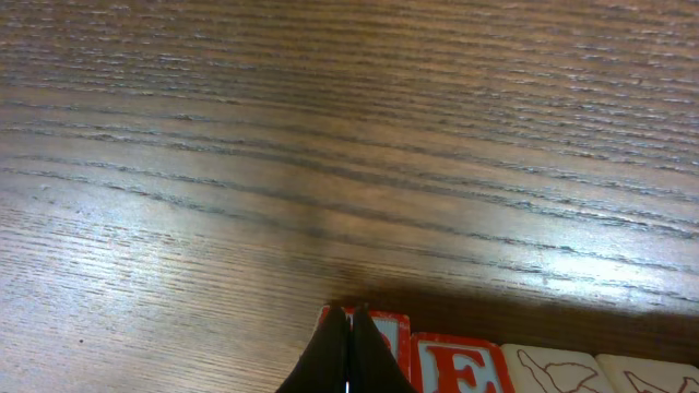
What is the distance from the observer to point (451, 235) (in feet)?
0.347

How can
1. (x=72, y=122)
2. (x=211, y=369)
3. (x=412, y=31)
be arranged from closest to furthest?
(x=412, y=31), (x=72, y=122), (x=211, y=369)

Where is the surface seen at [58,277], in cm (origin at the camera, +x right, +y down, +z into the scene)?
(-11.0, 3.2, 13.4)

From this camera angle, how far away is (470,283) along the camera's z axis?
0.363 feet

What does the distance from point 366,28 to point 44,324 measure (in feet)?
0.561

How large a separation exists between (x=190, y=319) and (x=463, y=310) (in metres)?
0.099

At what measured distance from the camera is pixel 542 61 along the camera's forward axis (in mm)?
86

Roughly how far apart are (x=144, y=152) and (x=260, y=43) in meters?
0.051

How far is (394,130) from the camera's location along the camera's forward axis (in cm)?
9.7

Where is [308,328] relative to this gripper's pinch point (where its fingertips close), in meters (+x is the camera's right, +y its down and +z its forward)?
(-0.013, 0.013, 0.031)

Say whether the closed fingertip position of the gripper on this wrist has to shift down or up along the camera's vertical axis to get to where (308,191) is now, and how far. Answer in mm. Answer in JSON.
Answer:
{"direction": "up", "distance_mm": 36}

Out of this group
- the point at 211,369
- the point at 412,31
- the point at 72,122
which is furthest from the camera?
the point at 211,369

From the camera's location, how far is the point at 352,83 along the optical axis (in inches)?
3.70

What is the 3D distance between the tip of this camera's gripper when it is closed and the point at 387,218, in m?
0.033

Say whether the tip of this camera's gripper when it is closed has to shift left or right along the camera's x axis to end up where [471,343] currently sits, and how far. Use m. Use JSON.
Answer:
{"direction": "right", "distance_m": 0.041}

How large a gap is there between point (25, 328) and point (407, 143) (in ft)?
0.571

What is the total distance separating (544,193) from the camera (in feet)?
0.321

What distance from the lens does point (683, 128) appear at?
87 millimetres

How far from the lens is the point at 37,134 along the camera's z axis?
11.3 cm

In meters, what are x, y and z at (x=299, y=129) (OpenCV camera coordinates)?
(-0.013, -0.019, 0.101)

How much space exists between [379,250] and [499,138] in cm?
4.8

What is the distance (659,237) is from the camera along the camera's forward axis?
9.7 centimetres

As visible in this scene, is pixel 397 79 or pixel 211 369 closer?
pixel 397 79

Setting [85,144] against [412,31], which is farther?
[85,144]

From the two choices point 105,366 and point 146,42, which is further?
point 105,366

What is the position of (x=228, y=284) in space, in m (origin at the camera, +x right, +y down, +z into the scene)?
(-0.041, 0.031, 0.124)

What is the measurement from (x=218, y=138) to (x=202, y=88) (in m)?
0.014
